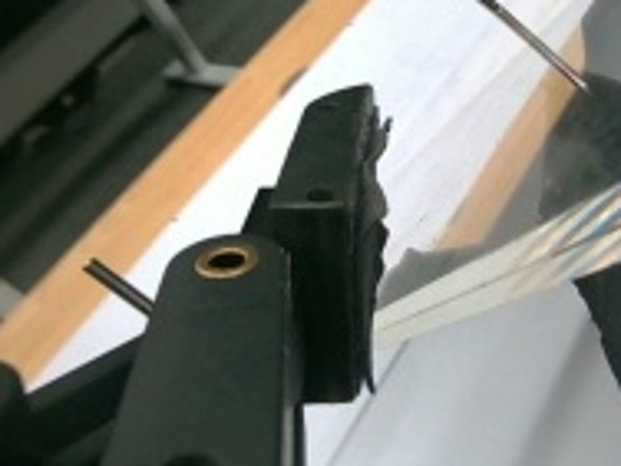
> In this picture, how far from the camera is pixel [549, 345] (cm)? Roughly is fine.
I'd say 29 cm.
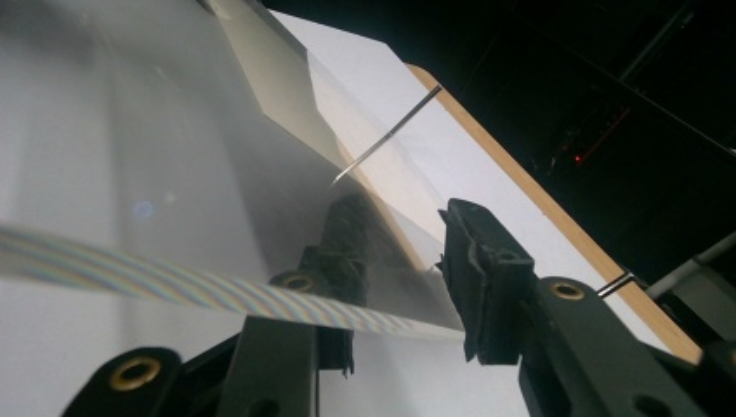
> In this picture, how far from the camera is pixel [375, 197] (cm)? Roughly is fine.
I'd say 29 cm.
